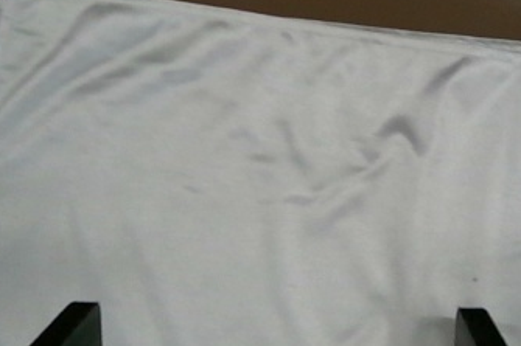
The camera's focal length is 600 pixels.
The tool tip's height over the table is 33.8 cm.
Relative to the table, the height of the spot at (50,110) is 0.0 cm.
